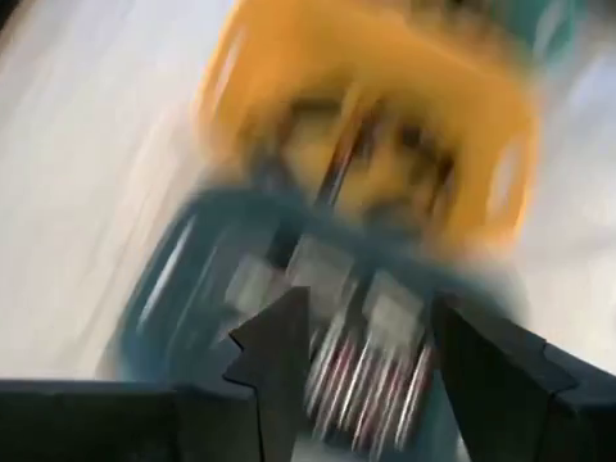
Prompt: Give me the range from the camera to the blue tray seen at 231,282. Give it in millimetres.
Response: 201 millimetres

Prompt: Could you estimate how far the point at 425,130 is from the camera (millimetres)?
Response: 239 millimetres

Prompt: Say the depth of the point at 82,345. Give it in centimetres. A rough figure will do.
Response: 19 centimetres

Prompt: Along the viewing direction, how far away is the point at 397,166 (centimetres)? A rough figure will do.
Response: 23 centimetres

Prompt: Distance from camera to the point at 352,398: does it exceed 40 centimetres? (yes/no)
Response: No

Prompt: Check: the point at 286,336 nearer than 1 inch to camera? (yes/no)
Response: No

